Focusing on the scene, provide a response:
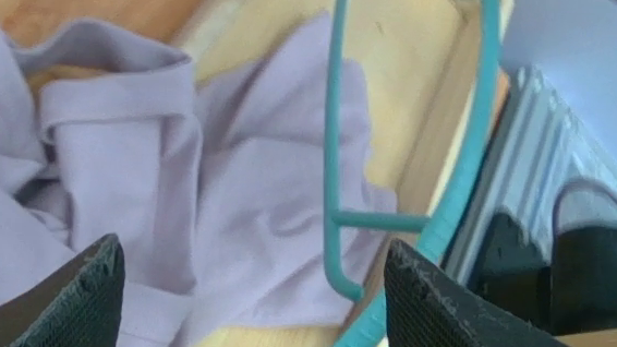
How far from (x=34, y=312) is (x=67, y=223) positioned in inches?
10.92

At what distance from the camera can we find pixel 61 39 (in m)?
0.402

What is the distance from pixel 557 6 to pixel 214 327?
1.753 ft

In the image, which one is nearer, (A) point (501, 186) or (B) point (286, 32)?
(B) point (286, 32)

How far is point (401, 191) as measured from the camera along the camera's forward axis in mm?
608

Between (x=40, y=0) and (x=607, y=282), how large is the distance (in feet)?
1.441

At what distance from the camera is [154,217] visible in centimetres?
38.4

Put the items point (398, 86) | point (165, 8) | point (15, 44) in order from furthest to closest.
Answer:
point (398, 86) > point (165, 8) > point (15, 44)

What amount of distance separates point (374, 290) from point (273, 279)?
0.304 ft

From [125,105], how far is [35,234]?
8.5cm

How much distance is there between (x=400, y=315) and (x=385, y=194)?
432 millimetres

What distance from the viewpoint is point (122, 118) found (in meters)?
0.380

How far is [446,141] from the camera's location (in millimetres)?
641

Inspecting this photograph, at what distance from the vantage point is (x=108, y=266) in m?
0.130

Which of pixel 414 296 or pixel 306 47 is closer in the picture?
pixel 414 296

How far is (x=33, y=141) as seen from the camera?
37.5 cm

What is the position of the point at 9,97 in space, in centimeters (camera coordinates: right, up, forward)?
(-16.3, 4.1, 37.2)

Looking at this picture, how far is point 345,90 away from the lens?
0.545 meters

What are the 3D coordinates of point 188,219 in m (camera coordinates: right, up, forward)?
(-0.069, -0.026, 0.397)

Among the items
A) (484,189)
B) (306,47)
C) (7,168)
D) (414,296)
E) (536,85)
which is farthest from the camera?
(536,85)

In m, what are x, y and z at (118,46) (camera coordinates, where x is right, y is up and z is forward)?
(-0.111, 0.073, 0.402)

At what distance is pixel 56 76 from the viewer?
1.431 ft

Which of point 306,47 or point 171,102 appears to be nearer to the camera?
point 171,102
